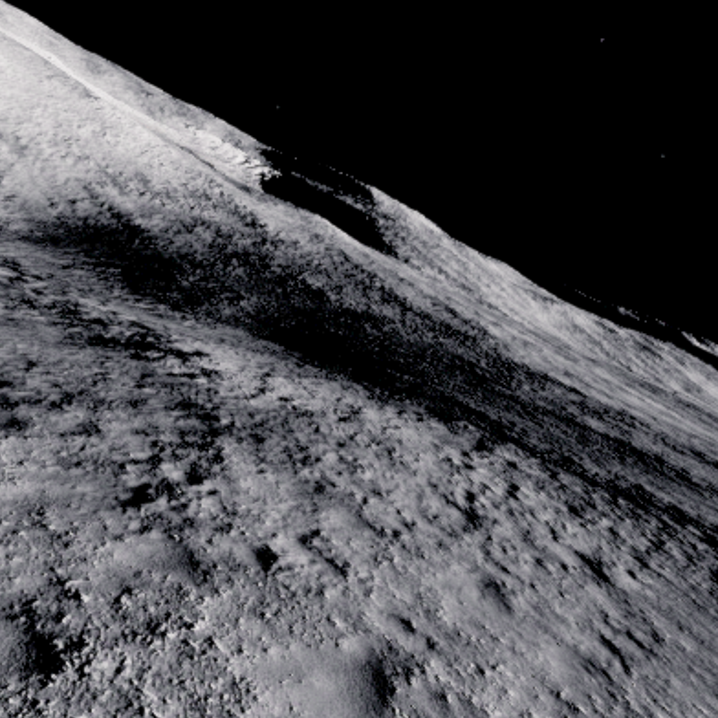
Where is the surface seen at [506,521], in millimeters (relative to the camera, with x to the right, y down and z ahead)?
(3760, 4125, 14251)

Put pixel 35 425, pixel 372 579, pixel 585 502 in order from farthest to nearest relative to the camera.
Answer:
pixel 585 502, pixel 35 425, pixel 372 579

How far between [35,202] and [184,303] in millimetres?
31346

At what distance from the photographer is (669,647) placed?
987 cm

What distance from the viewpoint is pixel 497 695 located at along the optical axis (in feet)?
21.1

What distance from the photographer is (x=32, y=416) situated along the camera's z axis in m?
9.69

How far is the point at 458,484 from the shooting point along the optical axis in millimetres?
16256

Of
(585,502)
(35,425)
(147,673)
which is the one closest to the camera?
(147,673)

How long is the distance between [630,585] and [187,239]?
7672 centimetres

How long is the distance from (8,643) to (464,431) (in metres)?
24.1

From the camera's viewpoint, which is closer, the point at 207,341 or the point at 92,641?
the point at 92,641

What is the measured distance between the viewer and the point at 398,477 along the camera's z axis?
575 inches

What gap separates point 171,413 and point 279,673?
8.31 meters

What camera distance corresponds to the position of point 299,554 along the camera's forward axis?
8.19 meters

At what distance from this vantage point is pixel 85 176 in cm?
8411

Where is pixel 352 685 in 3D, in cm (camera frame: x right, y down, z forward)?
(-5, 327, 567)

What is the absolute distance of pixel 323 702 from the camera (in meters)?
5.27

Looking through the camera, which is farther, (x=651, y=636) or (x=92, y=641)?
(x=651, y=636)

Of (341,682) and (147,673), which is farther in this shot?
(341,682)

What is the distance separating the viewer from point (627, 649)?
29.9 feet

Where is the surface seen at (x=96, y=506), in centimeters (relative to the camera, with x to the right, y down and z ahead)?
(-319, 185, 745)

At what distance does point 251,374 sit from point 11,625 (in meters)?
18.7

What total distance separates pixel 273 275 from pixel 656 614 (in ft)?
235
